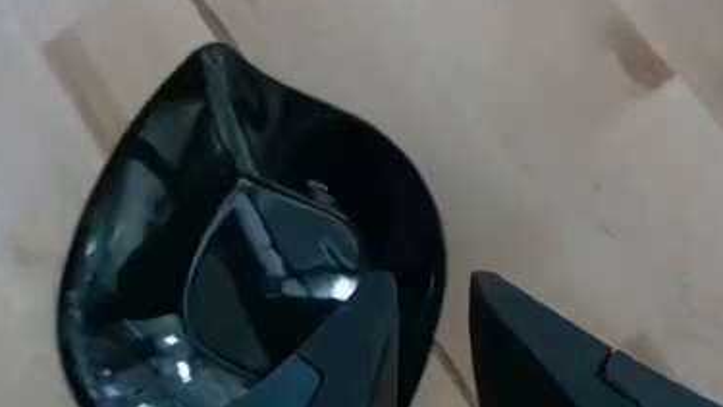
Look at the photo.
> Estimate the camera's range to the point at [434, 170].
157 mm
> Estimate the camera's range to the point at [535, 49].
156 mm
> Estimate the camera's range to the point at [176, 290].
145 mm
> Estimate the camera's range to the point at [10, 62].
183 mm
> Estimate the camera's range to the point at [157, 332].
144 mm
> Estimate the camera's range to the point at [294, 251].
144 mm
